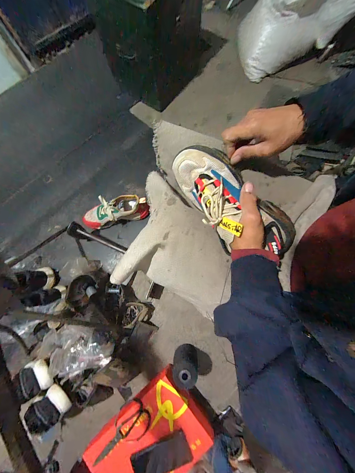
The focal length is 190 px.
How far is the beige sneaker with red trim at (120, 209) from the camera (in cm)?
82.3
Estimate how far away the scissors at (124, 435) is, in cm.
55.2
